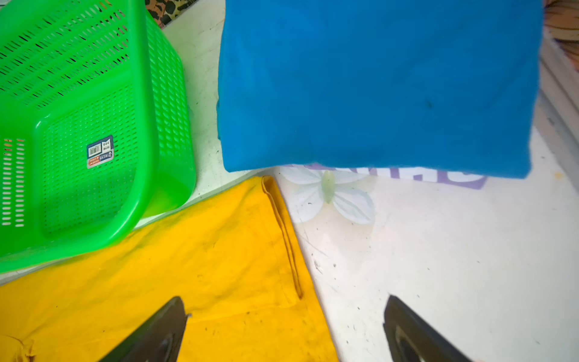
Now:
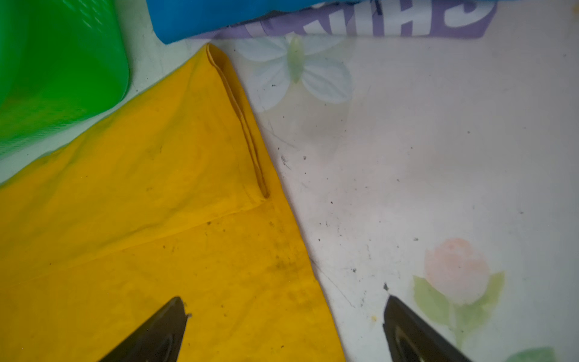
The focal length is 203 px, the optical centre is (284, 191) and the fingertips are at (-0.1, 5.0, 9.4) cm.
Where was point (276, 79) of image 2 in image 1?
[311, 198]
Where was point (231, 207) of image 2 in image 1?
[269, 301]
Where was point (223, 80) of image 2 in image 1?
[271, 202]
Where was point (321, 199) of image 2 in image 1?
[349, 304]
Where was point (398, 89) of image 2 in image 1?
[414, 219]
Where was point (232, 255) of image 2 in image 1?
[266, 345]
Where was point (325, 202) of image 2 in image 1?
[353, 307]
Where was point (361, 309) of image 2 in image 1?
out of view
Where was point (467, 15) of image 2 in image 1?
[466, 176]
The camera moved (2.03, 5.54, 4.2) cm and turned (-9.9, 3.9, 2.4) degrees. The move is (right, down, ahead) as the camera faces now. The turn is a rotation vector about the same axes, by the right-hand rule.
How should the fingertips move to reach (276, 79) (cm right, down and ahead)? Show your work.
Same point in image 1: (311, 198)
Lens distortion: small, but non-square pixels can throw off triangulation
Depth by eye ≈ 16.4 cm
Right of the camera ≈ -0.6 cm
Down from the camera ≈ -8.5 cm
From the fingertips = (right, down, depth) − fingertips = (-0.6, -8.5, 16.4) − (-0.1, 5.0, 9.4) = (-0.5, -13.5, 7.0) cm
If I closed now, would that point be between the fingertips? no
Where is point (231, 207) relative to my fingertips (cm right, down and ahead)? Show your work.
Same point in image 1: (269, 301)
Lens distortion: small, but non-square pixels can throw off triangulation
Depth by eye ≈ 17.2 cm
Right of the camera = (x − centre x) × depth ÷ focal length = (231 − 284) × 17.2 ÷ 203 = -4.5 cm
Down from the camera = (y − centre y) × depth ÷ focal length = (207 − 191) × 17.2 ÷ 203 = 1.4 cm
From the fingertips = (right, down, depth) − fingertips = (-4.5, 1.4, 17.2) − (-0.1, 5.0, 9.4) = (-4.4, -3.6, 7.8) cm
If I closed now, would that point be between the fingertips? no
